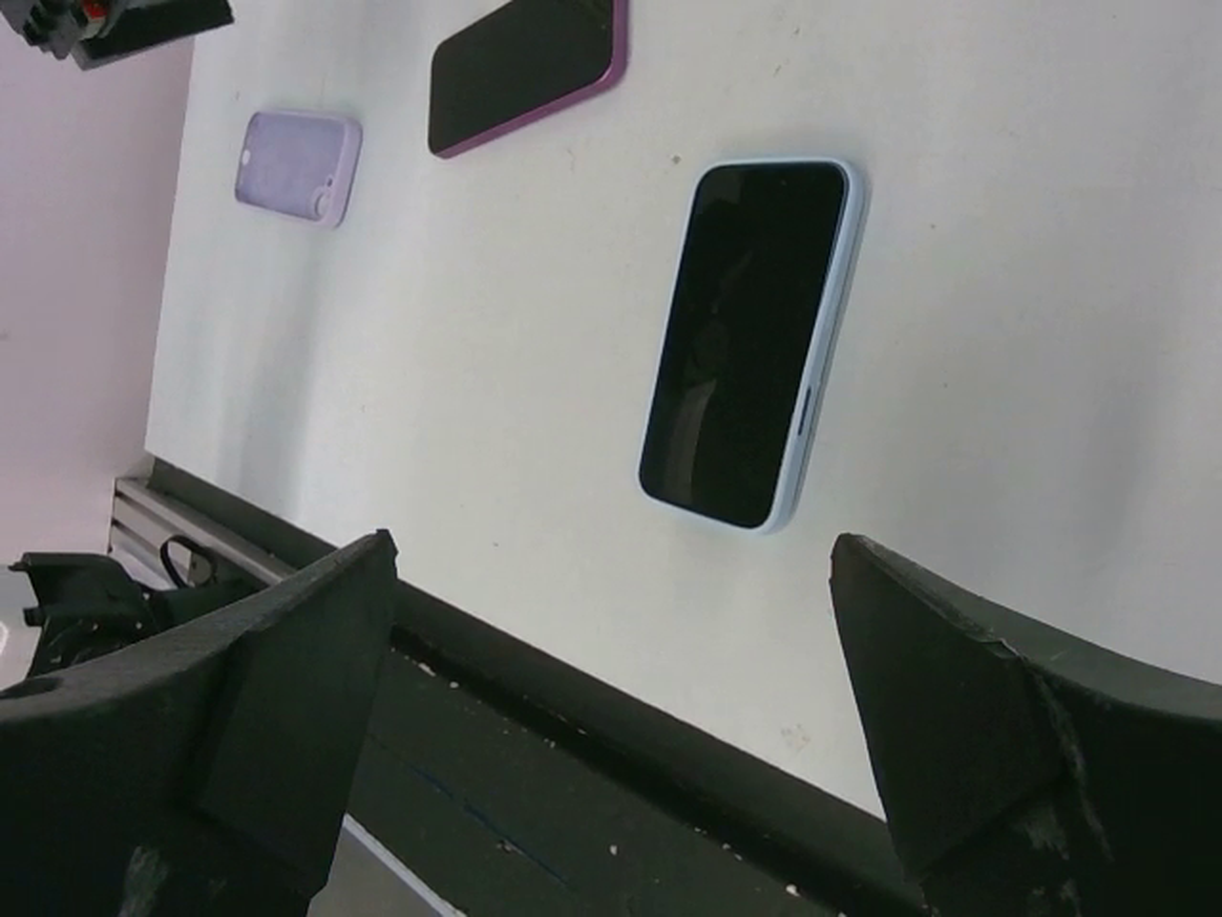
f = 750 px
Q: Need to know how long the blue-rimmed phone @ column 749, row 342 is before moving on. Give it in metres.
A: About 0.15m
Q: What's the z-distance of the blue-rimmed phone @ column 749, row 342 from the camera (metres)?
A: About 0.30m
